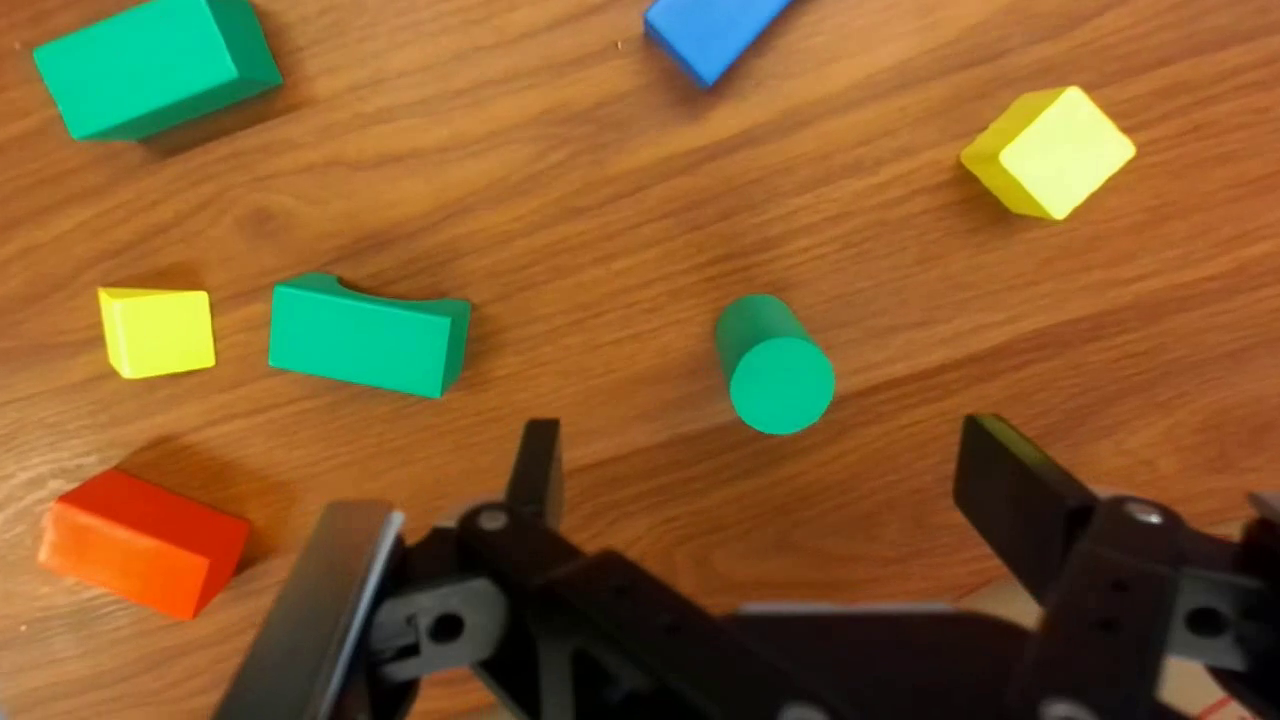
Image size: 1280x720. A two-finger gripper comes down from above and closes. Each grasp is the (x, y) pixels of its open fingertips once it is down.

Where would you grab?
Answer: [[115, 252], [187, 400]]

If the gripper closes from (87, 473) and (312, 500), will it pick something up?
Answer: No

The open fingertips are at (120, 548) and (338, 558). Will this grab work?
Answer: No

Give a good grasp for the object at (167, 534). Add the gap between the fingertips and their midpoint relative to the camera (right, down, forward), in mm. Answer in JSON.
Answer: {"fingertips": [[82, 468], [247, 586]], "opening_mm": 77, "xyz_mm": [-187, 65, 289]}

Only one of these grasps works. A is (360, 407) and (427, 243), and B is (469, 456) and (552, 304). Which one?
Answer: A

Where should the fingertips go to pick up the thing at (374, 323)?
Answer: [[377, 393], [391, 256]]

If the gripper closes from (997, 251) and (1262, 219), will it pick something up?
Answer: No

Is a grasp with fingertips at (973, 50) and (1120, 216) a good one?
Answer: Yes

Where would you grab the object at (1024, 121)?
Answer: [[906, 131], [1148, 182]]

